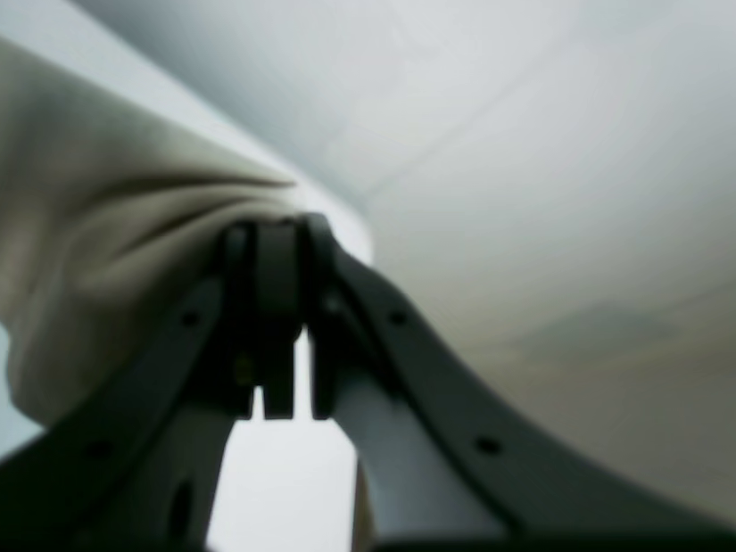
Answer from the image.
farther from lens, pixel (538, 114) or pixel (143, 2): pixel (538, 114)
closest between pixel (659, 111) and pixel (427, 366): pixel (427, 366)
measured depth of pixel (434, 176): 75 centimeters
